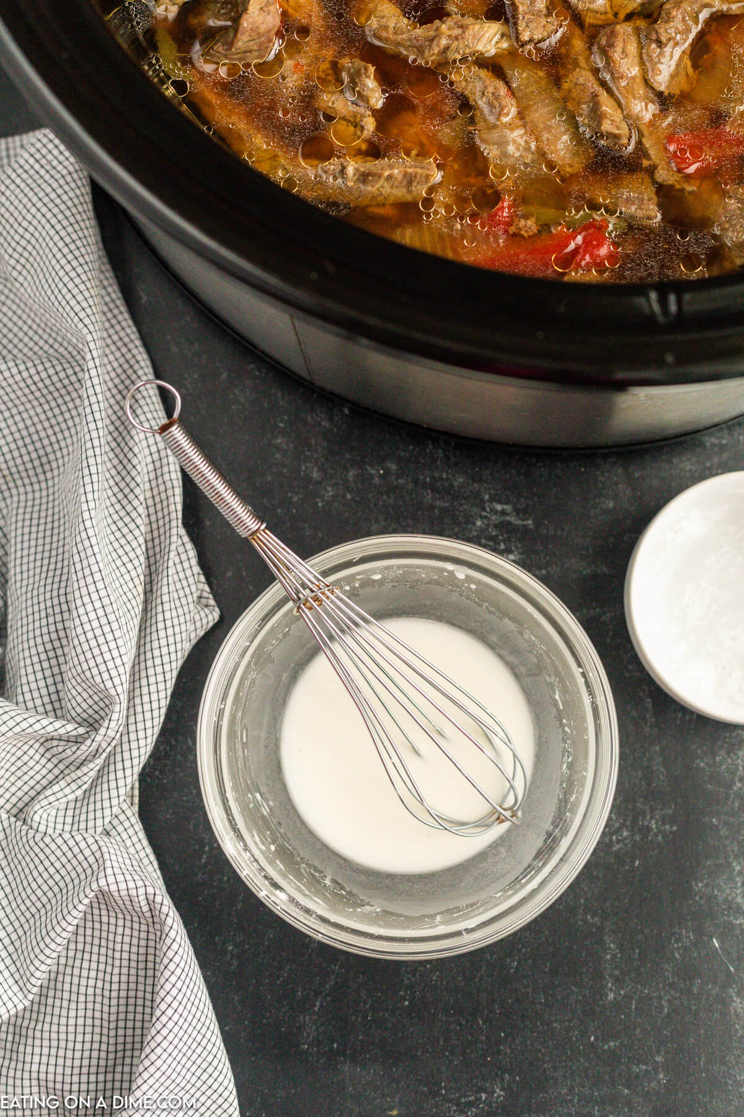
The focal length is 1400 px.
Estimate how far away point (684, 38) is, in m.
0.422
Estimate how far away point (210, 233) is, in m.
0.370
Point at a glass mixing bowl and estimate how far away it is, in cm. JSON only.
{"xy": [465, 883], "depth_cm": 50.5}
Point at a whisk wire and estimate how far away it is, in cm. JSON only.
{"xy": [369, 659], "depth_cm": 50.9}
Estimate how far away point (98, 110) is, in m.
0.376
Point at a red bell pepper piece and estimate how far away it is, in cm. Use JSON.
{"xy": [557, 251], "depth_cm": 41.7}
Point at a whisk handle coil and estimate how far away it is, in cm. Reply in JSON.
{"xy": [199, 465], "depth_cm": 41.6}
